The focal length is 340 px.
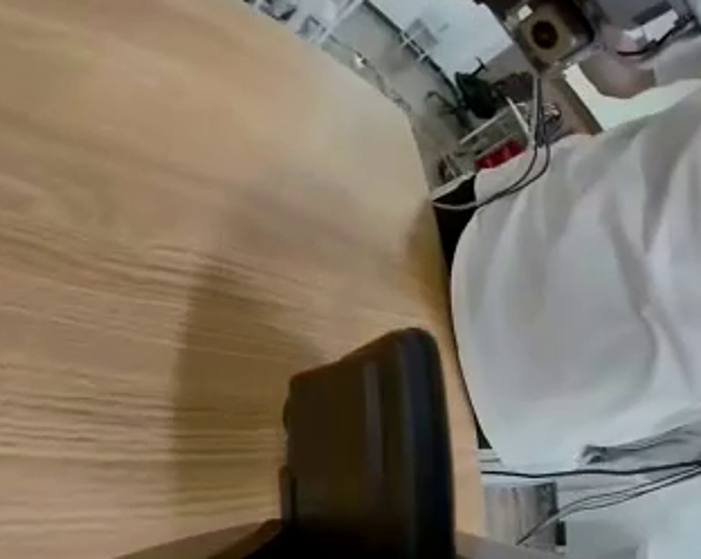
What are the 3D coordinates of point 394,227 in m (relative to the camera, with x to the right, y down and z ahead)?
(0.044, -0.053, 0.352)

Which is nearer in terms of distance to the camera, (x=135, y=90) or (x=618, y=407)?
(x=135, y=90)

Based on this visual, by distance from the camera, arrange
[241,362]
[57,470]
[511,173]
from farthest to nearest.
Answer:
[511,173] → [241,362] → [57,470]

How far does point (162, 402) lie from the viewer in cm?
14.0

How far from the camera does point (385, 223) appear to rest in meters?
0.342

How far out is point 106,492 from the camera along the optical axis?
105mm

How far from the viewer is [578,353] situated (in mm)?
276

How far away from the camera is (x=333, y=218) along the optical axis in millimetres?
287

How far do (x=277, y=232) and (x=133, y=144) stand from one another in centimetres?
10.9

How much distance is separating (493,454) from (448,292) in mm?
188

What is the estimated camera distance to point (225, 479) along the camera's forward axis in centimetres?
14.2

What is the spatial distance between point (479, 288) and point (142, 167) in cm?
31.2

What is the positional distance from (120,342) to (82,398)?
0.032m

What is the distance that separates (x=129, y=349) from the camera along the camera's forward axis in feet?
0.462

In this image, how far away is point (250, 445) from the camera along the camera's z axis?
16.0 centimetres

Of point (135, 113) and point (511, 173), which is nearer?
point (135, 113)

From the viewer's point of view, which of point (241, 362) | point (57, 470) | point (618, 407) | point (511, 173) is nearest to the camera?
point (57, 470)

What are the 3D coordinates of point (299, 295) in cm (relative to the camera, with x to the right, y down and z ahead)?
(-3.4, 1.0, 22.8)

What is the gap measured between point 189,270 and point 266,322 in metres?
0.054

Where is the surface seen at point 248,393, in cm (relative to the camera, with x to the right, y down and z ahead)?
(-5.6, 6.2, 17.2)

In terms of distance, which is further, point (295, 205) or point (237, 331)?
point (295, 205)

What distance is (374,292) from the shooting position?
28.5cm

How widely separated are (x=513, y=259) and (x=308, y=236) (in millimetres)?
208
